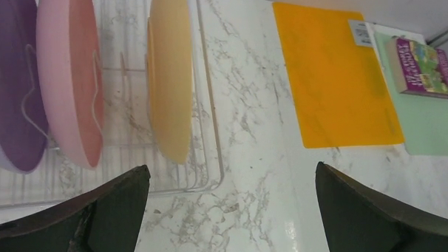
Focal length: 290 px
Need the left-right offset of the purple plate located at column 12, row 69 wrt the fingertips. -> left: 8.1 inches
how far left-right is the pink plate located at column 67, row 69 relative to the hand -> left: 4.5 inches
The yellow-orange plate located at column 171, row 76: left or right of the hand? -> left
In gripper-forward terms, how far away is the pink plate located at column 67, row 69 from the tips? -> 3.3 inches
What's the range from the camera to the purple plate located at column 12, row 69? -> 10.5 inches
